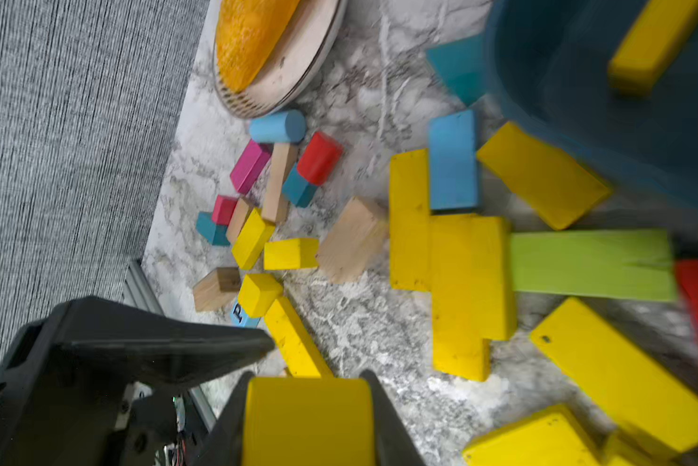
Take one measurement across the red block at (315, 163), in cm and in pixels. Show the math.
Physical size ≈ 4.1 cm
Opposite edges: (306, 180), (331, 137)
Size in pixels = √((331 − 306)² + (180 − 137)²) = 50 px
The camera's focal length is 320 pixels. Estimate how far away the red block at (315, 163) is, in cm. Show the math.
Distance = focal length × physical size / size in pixels = 320 × 4.1 / 50 = 26.2 cm
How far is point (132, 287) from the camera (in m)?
0.604
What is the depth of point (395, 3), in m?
0.265
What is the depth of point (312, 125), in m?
0.321
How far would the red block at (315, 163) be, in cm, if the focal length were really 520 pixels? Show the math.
Distance = focal length × physical size / size in pixels = 520 × 4.1 / 50 = 42.6 cm
